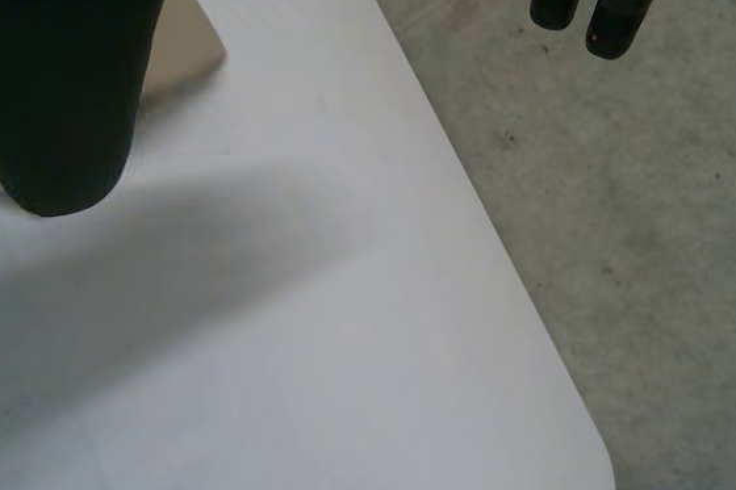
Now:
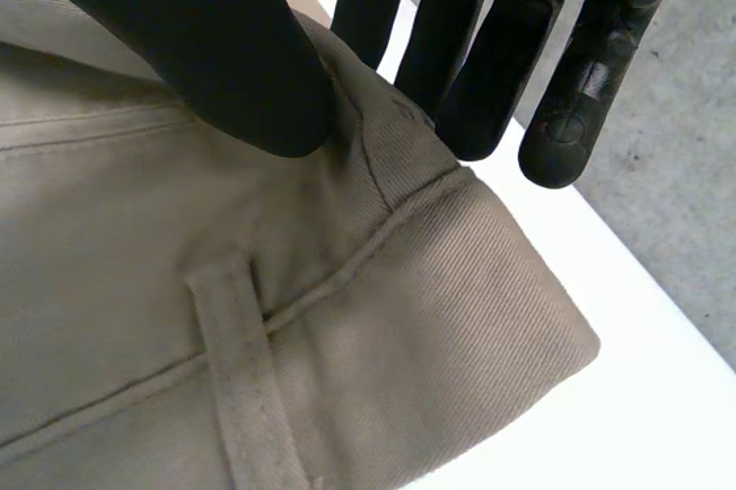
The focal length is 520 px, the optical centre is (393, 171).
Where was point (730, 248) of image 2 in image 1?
[568, 231]
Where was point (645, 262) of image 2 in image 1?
[500, 231]
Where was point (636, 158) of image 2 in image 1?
[511, 139]
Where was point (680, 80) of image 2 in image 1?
[559, 78]
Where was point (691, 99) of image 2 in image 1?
[565, 96]
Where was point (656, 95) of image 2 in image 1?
[538, 86]
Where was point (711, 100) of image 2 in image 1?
[580, 100]
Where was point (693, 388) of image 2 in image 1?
[500, 335]
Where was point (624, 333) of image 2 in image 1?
[452, 279]
